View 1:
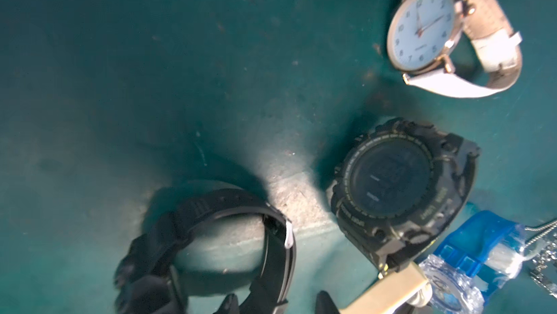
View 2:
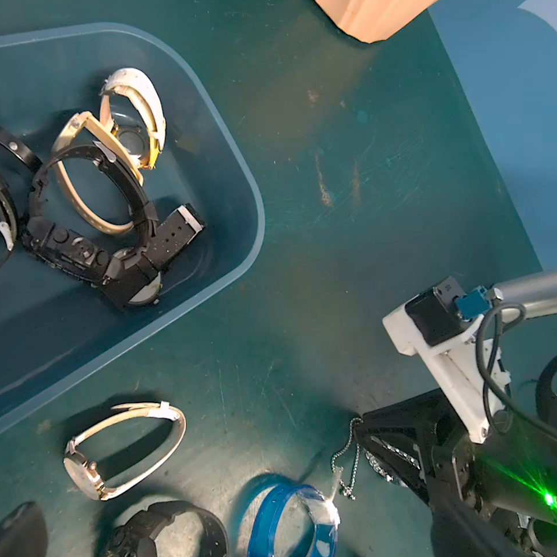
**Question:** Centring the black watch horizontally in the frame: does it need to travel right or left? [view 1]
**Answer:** left

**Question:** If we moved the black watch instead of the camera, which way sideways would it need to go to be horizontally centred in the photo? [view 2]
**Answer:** right

